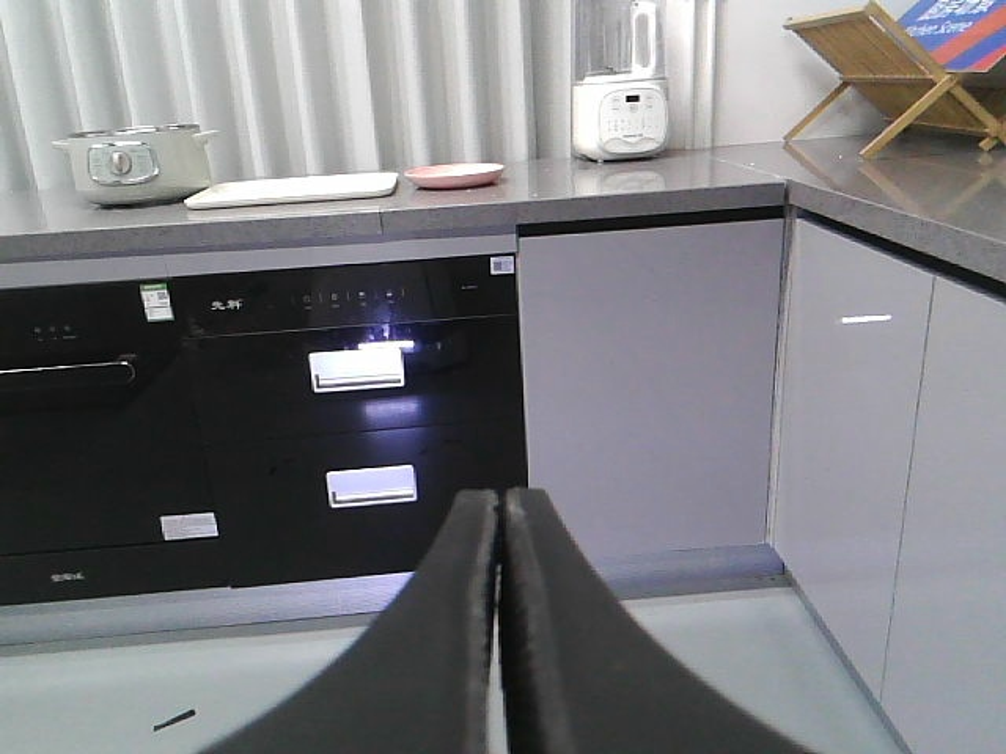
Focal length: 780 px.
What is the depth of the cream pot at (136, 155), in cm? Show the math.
True span ~ 13.2 cm
Edges: (134, 128), (140, 202)
Span in the image = sqrt((140 - 134)**2 + (202 - 128)**2) = 74 px
Depth = focal length * true span / span in the image = 780 * 13.2 / 74 = 139.1 cm
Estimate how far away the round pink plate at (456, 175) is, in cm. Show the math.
True span ~ 17.6 cm
Edges: (406, 175), (499, 175)
Span in the image = 499 - 406 = 93 px
Depth = focal length * true span / span in the image = 780 * 17.6 / 93 = 147.6 cm
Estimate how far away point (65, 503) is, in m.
1.439
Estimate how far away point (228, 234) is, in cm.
127.6
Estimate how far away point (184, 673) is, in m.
1.470
